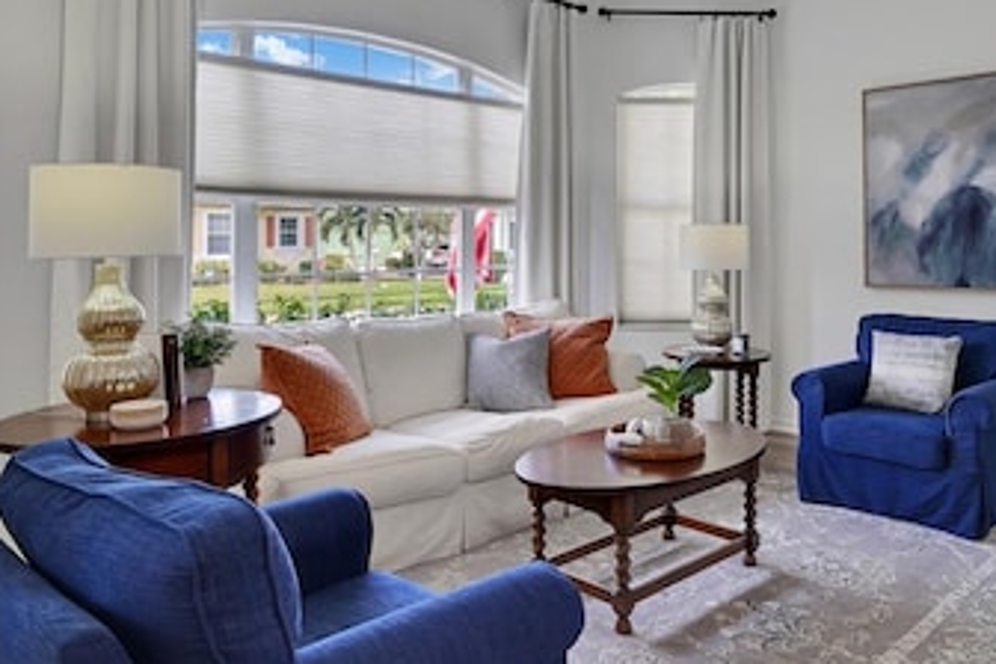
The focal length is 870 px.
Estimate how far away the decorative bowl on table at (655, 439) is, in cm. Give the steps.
Edge pixels: (603, 438), (706, 438)
Real span ~ 36.5 cm
Span in the image = 706 - 603 = 103 px
Distance from the camera = focal length * real span / span in the image = 870 * 36.5 / 103 = 308.3 cm
